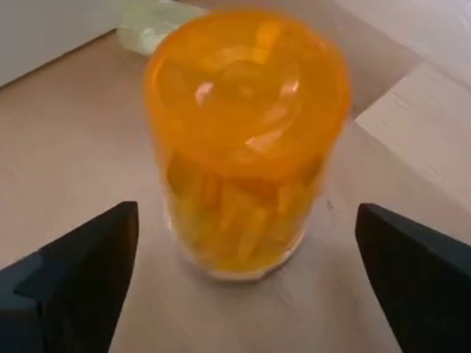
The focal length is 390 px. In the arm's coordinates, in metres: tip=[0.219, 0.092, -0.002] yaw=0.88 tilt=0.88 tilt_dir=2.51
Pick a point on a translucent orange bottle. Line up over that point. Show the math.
Translucent orange bottle: at (245, 140)
Going straight down, the gripper lands at: (252, 217)
Gap right in the image: about -0.002 m
Gap up in the image: about -0.002 m
Image right, in the arm's axes = (cos(yaw), sin(yaw)) = (cos(0.88), sin(0.88)) = (0.637, 0.771)
Image up, in the arm's axes = (-sin(yaw), cos(yaw)) = (-0.771, 0.637)
Move = gap right * image right + gap up * image up = -0.002 * (0.637, 0.771) + (-0.002) * (-0.771, 0.637) = (0.000, -0.003) m
Target = tip + move = (0.219, 0.092) + (0.000, -0.003) = (0.219, 0.089) m
Distance to move = sqrt(0.000^2 + (-0.003)^2) = 0.003 m
Lined up already (within 0.02 m)? 0.003 < 0.02, so yes
